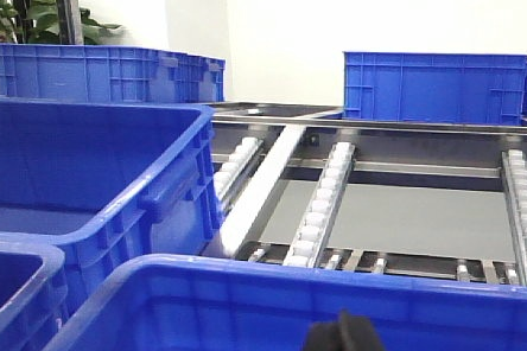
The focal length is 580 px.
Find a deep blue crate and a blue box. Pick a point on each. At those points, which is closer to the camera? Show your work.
Deep blue crate: at (439, 88), depth ≈ 142.7 cm
Blue box: at (107, 183), depth ≈ 81.2 cm
Comparison: 81.2 < 142.7
Closer: blue box
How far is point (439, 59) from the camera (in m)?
1.409
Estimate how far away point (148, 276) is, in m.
0.439
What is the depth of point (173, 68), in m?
1.696
